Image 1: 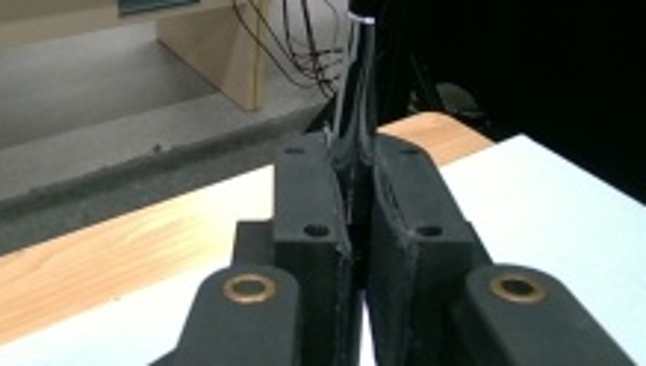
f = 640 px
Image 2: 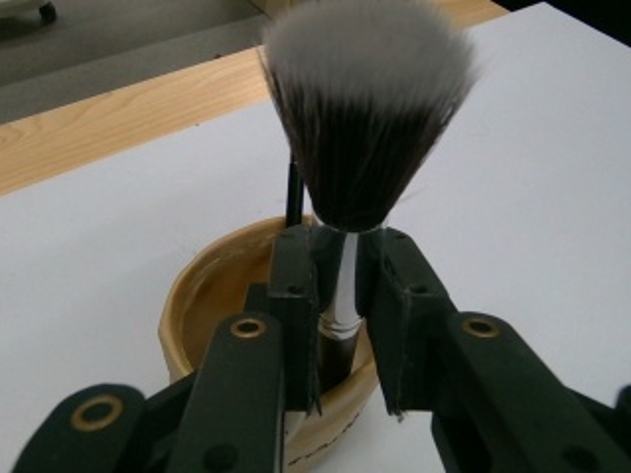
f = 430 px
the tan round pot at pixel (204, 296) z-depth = 0.14 m
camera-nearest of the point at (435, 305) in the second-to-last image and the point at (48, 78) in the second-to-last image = the point at (435, 305) in the second-to-last image
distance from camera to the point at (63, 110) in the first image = 1.72 m
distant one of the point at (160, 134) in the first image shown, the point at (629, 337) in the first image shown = the point at (160, 134) in the first image shown
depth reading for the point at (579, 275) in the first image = 0.45 m
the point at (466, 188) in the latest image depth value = 0.28 m
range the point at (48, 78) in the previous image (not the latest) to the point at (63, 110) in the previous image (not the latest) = 0.21 m
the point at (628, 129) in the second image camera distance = 0.33 m
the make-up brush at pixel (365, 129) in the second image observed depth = 0.06 m
